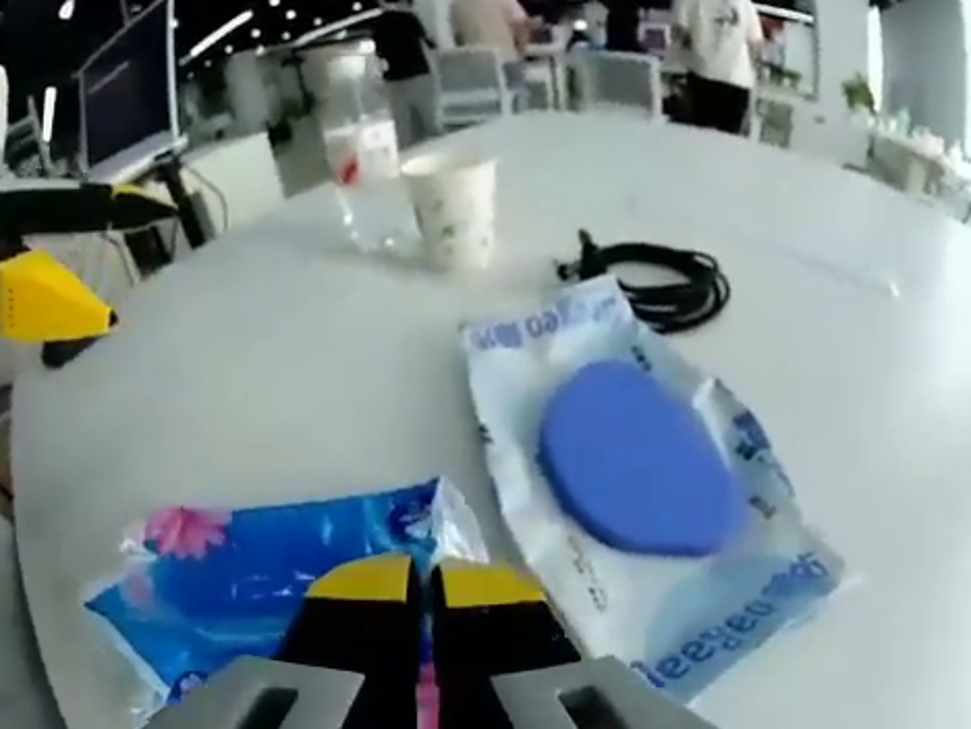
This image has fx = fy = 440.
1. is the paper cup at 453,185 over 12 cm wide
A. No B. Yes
A.
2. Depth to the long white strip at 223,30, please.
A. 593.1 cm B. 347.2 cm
B.
